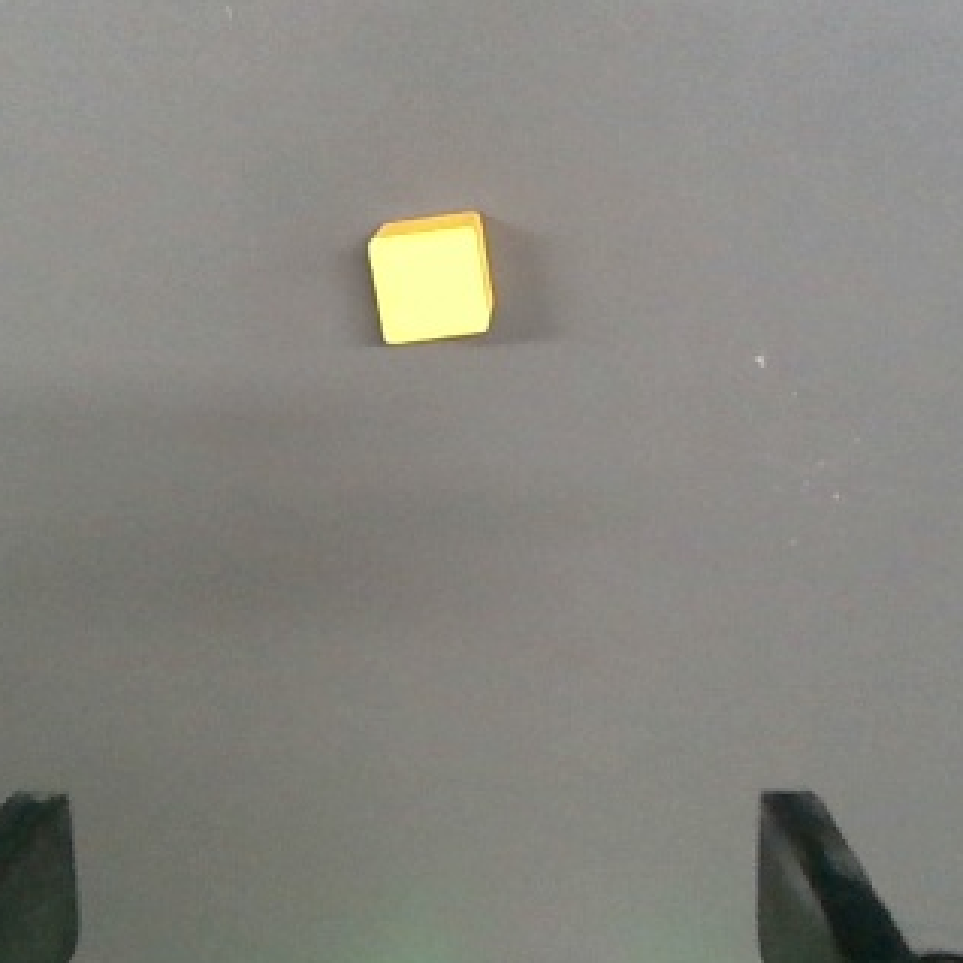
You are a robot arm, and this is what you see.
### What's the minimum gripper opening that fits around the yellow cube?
0.050 m

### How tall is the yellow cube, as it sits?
0.054 m

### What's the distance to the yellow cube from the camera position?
0.537 m

